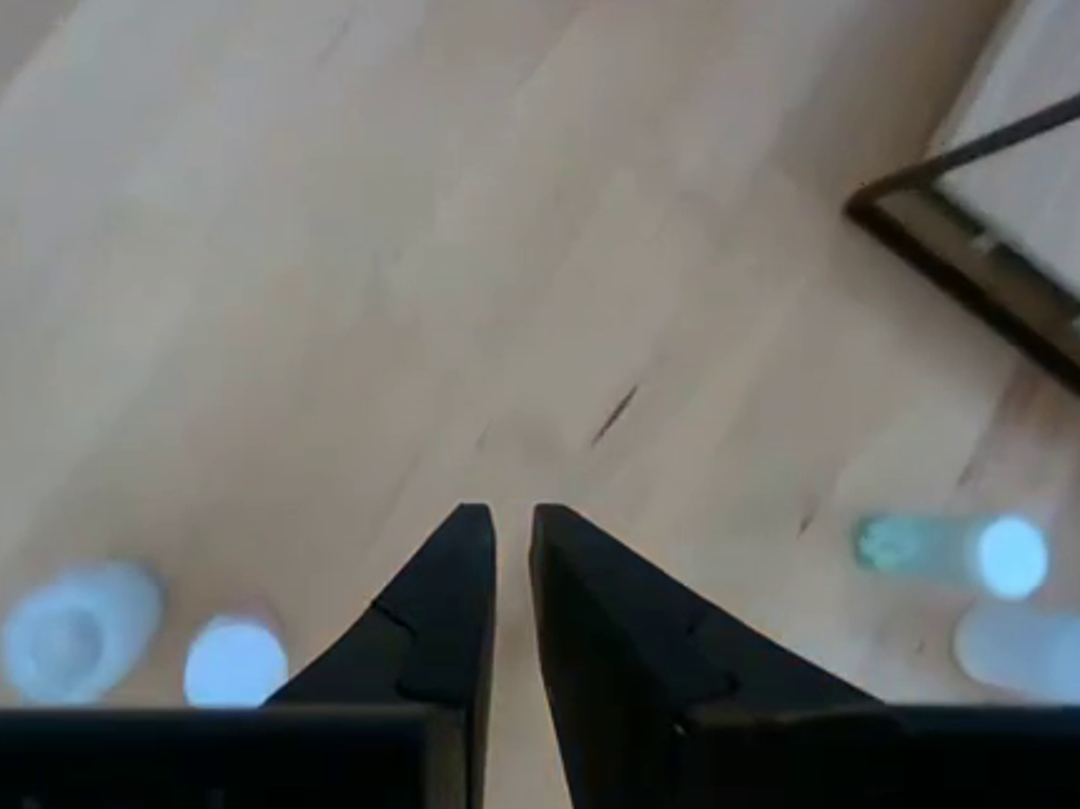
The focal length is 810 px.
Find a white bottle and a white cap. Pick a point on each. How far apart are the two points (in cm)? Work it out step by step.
White bottle: pixel (1061, 657), depth ≈ 28.3 cm
White cap: pixel (1011, 542), depth ≈ 26.3 cm
Difference in the image plane ≈ 5.5 cm
Depth difference = 28.3 − 26.3 = 2.0 cm
Straight-line distance = √(difference in the image plane² + depth difference²) = √(5.5² + 2.0²) = 5.9 cm
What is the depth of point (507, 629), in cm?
29.2
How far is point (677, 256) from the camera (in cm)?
31.7
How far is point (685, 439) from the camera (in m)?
0.311
